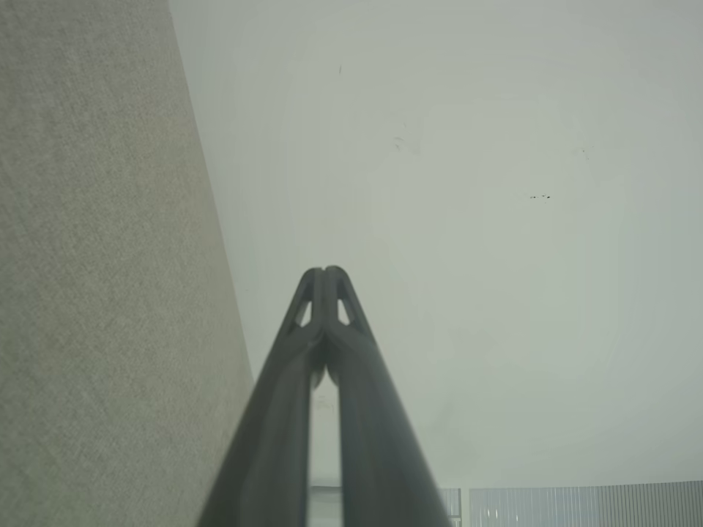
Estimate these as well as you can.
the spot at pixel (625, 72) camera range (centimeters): 52.4
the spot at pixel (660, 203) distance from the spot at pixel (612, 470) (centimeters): 86.4
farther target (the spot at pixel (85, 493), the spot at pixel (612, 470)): spot at pixel (612, 470)
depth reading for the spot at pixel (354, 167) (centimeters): 60.3
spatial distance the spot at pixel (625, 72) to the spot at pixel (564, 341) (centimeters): 57.4
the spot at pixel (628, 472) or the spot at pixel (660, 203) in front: spot at pixel (660, 203)
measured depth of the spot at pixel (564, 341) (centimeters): 84.7
